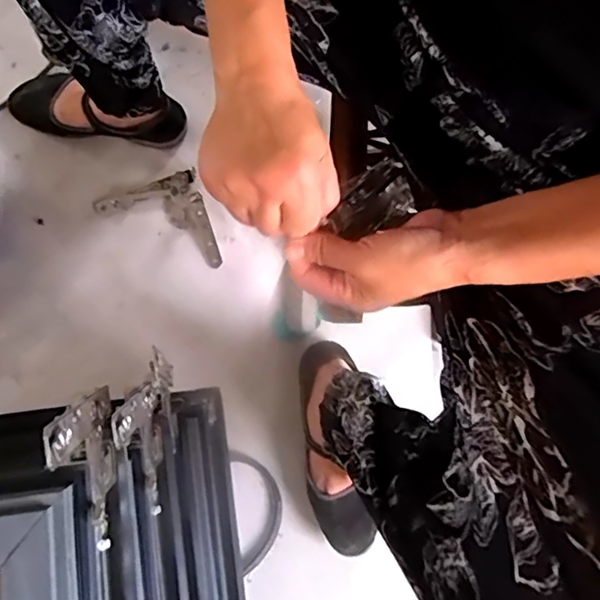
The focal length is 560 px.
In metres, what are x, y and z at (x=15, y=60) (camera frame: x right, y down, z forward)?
(-0.436, -0.365, 0.781)

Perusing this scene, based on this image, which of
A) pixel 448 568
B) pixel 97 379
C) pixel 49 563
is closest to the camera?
pixel 49 563

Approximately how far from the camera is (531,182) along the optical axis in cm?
40.0

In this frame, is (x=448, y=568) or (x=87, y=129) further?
(x=87, y=129)

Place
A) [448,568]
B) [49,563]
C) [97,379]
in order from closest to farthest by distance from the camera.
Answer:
[49,563]
[448,568]
[97,379]

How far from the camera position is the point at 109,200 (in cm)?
76.1

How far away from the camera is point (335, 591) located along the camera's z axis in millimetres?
755

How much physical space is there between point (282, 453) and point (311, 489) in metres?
0.076

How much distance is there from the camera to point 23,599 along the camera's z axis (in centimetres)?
31.6

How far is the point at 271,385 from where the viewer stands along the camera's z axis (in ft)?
2.661

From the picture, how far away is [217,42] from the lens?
35.0 centimetres

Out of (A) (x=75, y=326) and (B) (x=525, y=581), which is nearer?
(B) (x=525, y=581)

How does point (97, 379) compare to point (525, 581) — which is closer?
point (525, 581)

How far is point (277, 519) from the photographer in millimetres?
751

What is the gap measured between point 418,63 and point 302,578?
24.76 inches

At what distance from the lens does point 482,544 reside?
0.394m

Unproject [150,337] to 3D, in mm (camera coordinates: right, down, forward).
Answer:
(-200, 48, 736)

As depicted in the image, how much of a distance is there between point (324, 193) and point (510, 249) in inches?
4.68

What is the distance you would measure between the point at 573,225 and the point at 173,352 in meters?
0.519

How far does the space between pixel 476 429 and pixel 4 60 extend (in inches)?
32.04

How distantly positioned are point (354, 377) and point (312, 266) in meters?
0.246

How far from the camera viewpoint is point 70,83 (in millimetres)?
728

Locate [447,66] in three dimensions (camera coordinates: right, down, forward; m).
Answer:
(0.099, -0.159, 0.377)
